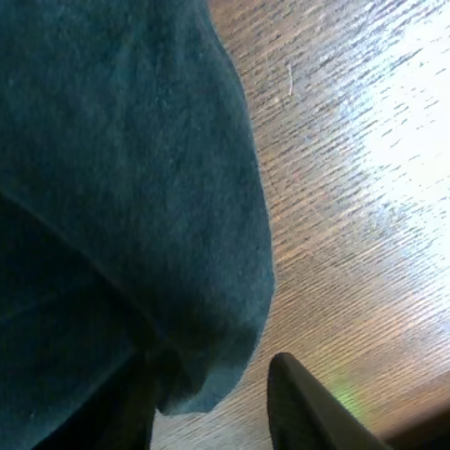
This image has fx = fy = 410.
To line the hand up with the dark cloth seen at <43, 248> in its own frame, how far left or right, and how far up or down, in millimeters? 43 millimeters to the left, then 22 millimeters up
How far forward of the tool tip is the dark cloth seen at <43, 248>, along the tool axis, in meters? roughly 0.021 meters
